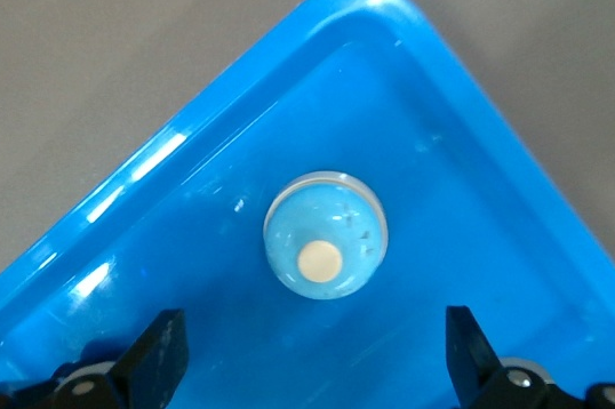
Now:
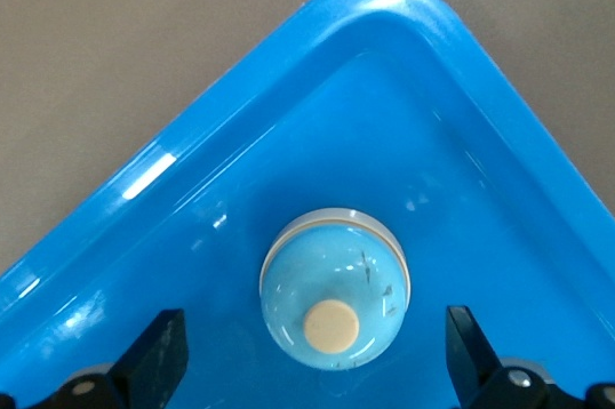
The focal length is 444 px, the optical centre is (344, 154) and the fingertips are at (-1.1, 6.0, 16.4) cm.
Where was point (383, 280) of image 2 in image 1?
[362, 226]
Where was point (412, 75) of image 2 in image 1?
[390, 62]
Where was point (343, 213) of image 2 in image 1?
[334, 175]
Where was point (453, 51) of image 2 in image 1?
[419, 44]
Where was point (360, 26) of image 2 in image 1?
[345, 22]
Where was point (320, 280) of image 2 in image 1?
[310, 225]
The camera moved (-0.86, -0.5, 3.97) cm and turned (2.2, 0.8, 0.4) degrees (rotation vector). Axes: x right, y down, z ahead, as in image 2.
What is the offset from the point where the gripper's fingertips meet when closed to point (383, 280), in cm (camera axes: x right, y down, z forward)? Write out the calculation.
In image 1: (362, 226)
Lens distortion: small
Corrected for the turn = (362, 226) rotated by (-2.2, -0.8, -0.4) degrees = (356, 243)
Parallax in y = 243 - 280 = -37 px
Pixels from centre = 243 - 154 = 89 px
Depth = (focal length × move down - pixels from centre × move ahead) / parallax = (444 × (-0.5) - 89 × 3.97) / (-37) = (-222 - 353.33) / (-37) = -575.33 / (-37) = 15.5 cm
Right of the camera = (x - centre x) × depth / focal length = (383 - 344) × 15.5 / 444 = 1.4 cm
Down from the camera = (y - centre y) × depth / focal length = (280 - 154) × 15.5 / 444 = 4.4 cm
Offset = (right, down, depth) - fingertips = (1.4, 4.4, 15.5) - (-1.1, 6.0, 16.4) = (2.5, -1.6, -0.9) cm
Between the fingers? maybe
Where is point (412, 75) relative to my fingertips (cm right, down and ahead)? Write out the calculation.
In image 1: (390, 62)
Lens distortion: small
Corrected for the turn = (390, 62) rotated by (-2.2, -0.8, -0.4) degrees = (383, 79)
Parallax in x = 383 - 412 = -29 px
Pixels from centre = 383 - 344 = 39 px
Depth = (focal length × move right - pixels from centre × move ahead) / parallax = (444 × (-0.86) - 39 × 3.97) / (-29) = (-381.84 - 154.83) / (-29) = -536.67 / (-29) = 18.5 cm
Right of the camera = (x - centre x) × depth / focal length = (412 - 344) × 18.5 / 444 = 2.8 cm
Down from the camera = (y - centre y) × depth / focal length = (75 - 154) × 18.5 / 444 = -3.3 cm
Offset = (right, down, depth) - fingertips = (2.8, -3.3, 18.5) - (-1.1, 6.0, 16.4) = (3.9, -9.3, 2.1) cm
Between the fingers? no
